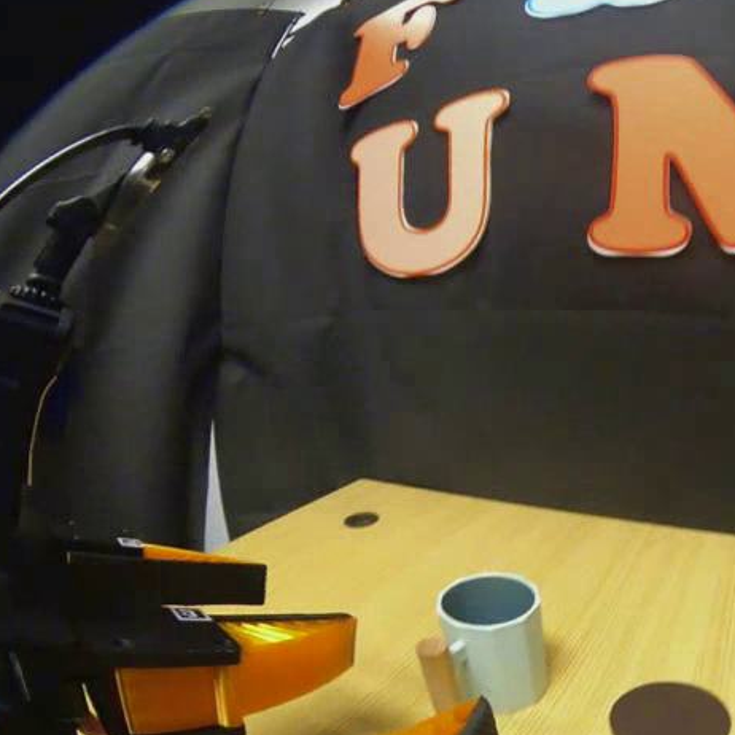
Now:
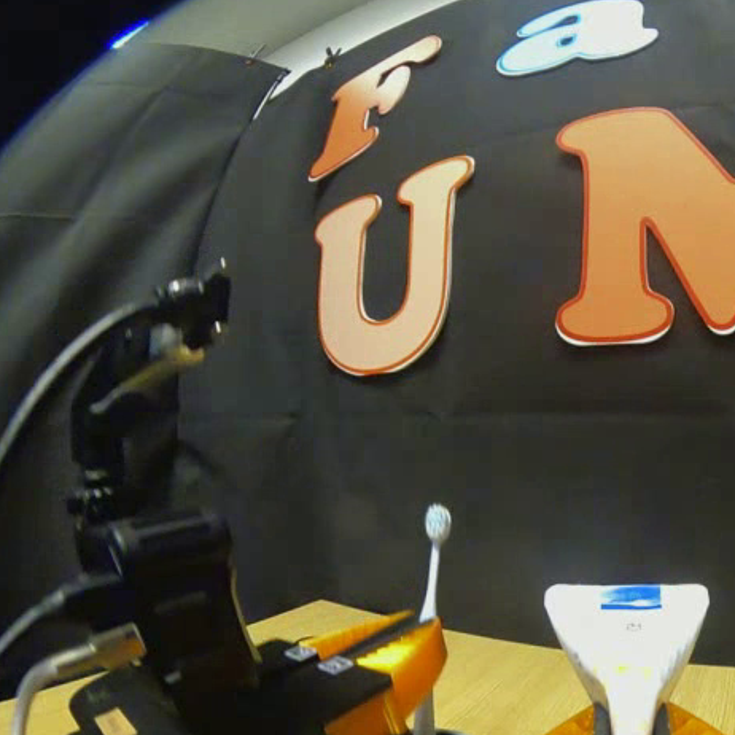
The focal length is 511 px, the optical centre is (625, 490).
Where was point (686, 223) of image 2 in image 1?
[705, 158]
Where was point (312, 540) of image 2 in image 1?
[353, 422]
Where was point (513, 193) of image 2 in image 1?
[546, 124]
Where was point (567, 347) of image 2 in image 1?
[596, 256]
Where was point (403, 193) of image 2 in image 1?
[439, 120]
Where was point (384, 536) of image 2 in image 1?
[422, 417]
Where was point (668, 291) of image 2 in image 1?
[687, 214]
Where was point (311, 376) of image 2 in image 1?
[352, 279]
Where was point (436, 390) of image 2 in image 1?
[477, 288]
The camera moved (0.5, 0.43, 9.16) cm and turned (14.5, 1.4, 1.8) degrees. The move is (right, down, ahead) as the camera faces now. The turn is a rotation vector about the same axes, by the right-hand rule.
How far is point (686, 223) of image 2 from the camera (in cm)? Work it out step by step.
In image 1: (705, 158)
Lens distortion: too large to triangulate
Depth by eye ≈ 41.5 cm
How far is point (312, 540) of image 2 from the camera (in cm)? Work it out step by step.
In image 1: (353, 422)
Lens distortion: too large to triangulate
Depth by eye ≈ 67.4 cm
